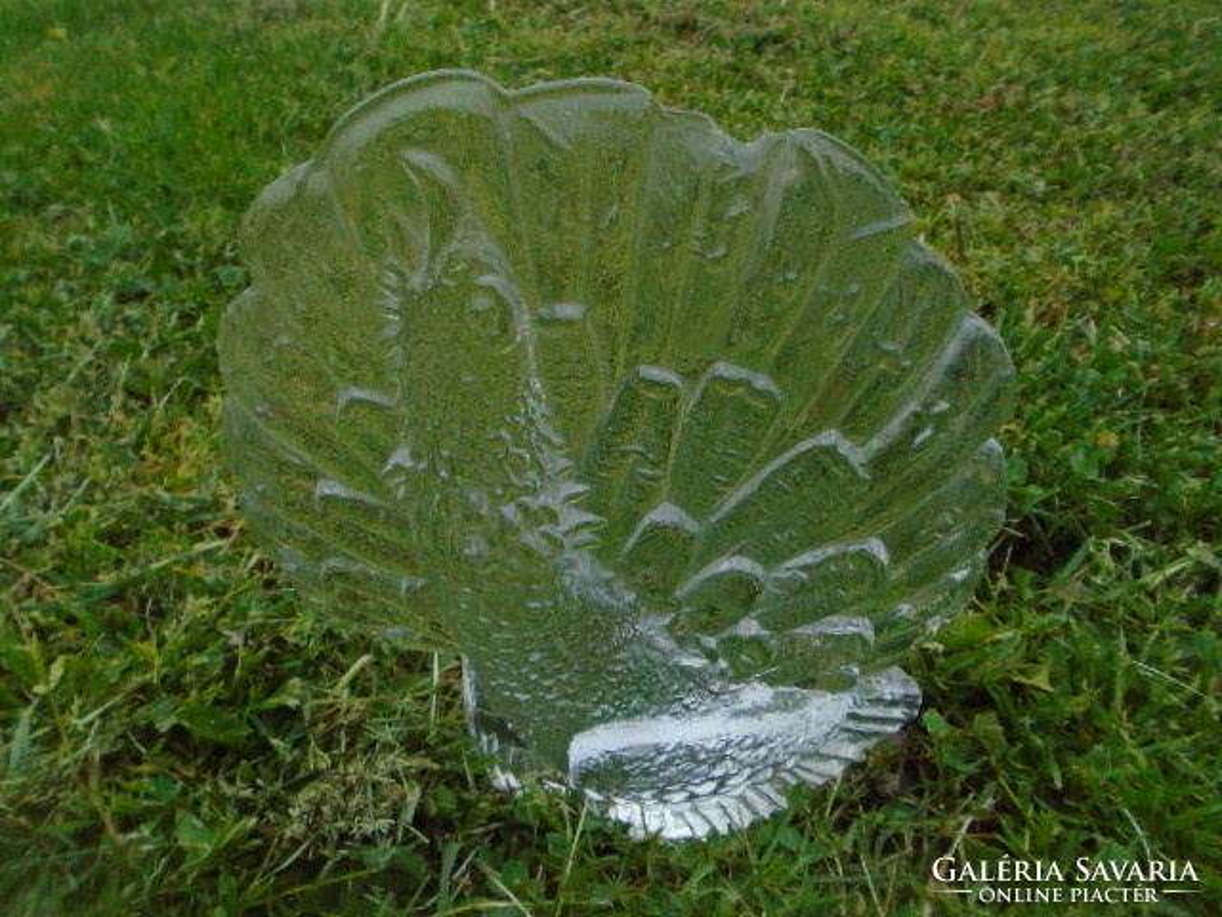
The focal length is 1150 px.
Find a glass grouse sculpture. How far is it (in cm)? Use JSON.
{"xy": [617, 432], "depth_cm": 23.1}
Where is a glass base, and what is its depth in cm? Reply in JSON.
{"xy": [709, 751], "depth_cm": 27.5}
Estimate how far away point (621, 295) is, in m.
0.219
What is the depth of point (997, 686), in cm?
32.4
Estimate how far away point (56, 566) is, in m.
0.372
